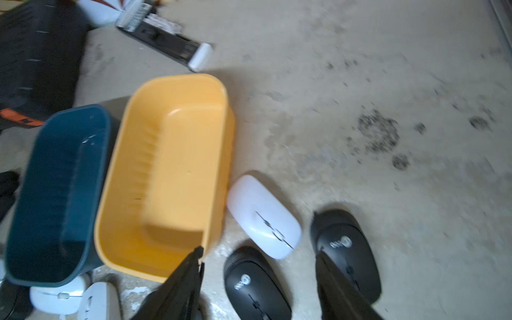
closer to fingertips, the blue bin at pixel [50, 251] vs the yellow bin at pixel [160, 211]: the yellow bin
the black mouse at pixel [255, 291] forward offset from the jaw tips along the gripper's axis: 6.0 centimeters
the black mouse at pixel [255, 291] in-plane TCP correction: 0.0 centimeters to the left; 13.3 centimeters down
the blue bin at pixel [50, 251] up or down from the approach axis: down
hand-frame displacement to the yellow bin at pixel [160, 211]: 15.0 centimeters to the left; 10.8 centimeters down; 15.6 centimeters forward
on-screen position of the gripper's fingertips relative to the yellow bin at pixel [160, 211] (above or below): below
